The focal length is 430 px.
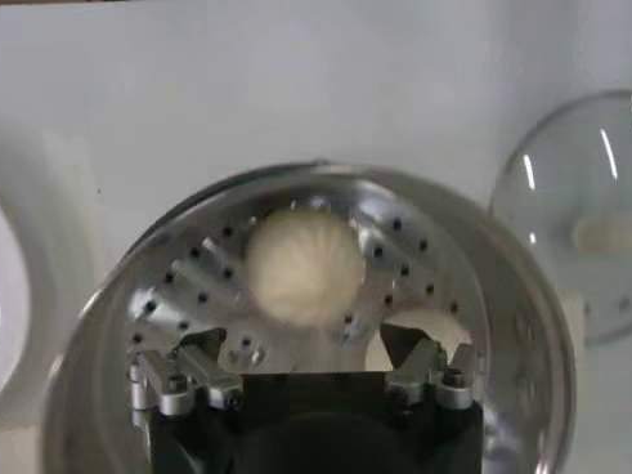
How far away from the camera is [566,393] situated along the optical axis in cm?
26.3

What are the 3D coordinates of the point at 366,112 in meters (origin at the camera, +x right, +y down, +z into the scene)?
(0.050, -0.125, 0.433)

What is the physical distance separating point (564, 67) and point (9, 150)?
562 mm

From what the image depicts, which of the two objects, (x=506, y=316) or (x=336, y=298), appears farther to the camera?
(x=506, y=316)

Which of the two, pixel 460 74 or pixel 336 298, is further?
pixel 460 74

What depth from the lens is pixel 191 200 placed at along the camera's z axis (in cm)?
24.5

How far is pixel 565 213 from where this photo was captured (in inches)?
19.89

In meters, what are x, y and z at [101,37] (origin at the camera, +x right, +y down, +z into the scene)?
(-0.189, -0.174, 0.365)

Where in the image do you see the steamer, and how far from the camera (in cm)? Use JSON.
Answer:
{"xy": [497, 278], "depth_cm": 28.1}

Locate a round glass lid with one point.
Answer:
[604,155]

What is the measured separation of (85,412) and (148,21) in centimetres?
32.3

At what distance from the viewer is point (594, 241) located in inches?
18.26

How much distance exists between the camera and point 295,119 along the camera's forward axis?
1.368 feet

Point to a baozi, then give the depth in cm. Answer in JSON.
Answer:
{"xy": [304, 265], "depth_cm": 24.0}

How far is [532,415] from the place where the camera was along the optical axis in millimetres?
286

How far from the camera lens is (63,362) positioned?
20.3cm

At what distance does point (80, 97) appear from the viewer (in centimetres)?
36.7

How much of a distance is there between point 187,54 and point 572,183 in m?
0.439

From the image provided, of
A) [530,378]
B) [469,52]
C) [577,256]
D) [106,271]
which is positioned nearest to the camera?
[530,378]
